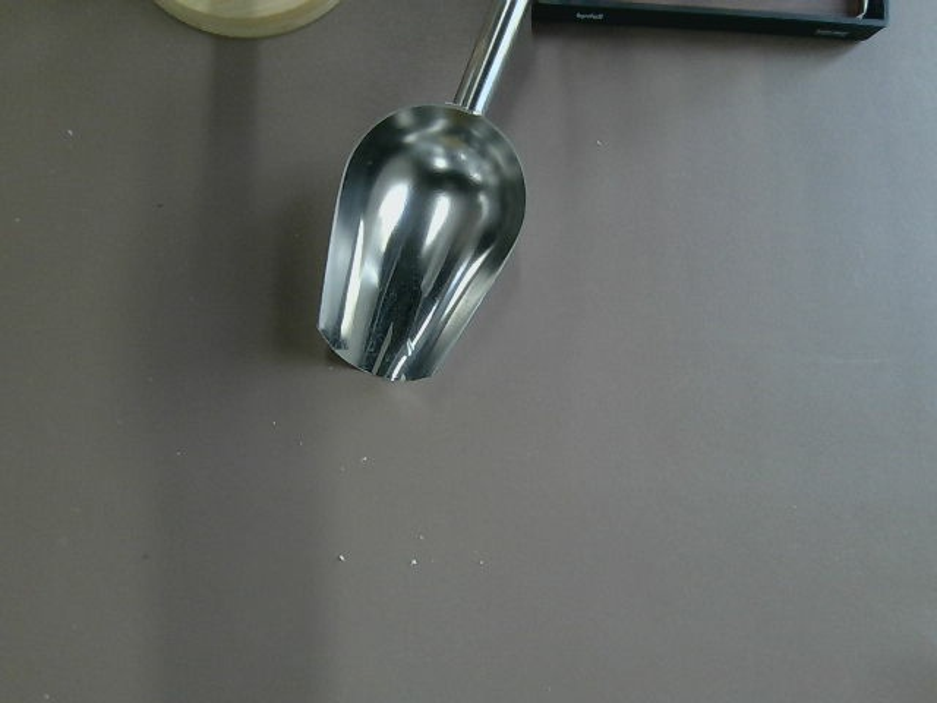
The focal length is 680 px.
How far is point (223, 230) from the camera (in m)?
0.382
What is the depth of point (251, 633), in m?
0.369
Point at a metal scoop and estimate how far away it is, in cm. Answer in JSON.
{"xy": [422, 242], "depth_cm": 36.5}
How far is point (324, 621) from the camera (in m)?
0.372
